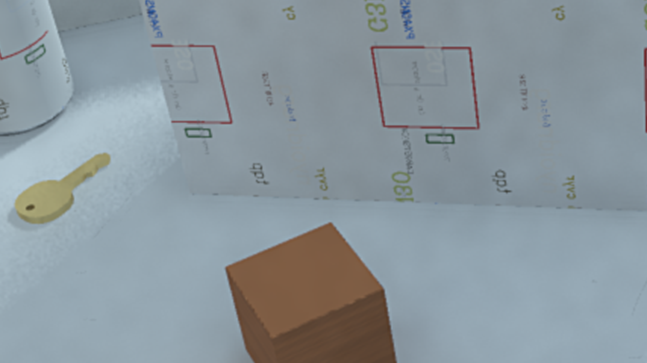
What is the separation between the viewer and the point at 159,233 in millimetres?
577

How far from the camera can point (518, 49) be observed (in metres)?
0.51

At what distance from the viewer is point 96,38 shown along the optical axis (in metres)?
0.70

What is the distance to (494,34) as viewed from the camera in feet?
1.66

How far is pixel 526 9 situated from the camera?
1.631 ft

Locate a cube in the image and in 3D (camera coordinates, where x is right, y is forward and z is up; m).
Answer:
(312, 321), at (-0.003, 0.466, -0.046)

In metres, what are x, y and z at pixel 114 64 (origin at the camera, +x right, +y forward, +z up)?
(-0.101, 0.683, 0.057)

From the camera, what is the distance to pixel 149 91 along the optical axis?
0.66 metres

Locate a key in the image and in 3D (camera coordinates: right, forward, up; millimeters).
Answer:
(55, 192), at (-114, 603, -5)

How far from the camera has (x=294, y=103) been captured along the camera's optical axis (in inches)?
21.62

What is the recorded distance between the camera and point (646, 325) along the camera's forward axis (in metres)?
0.50
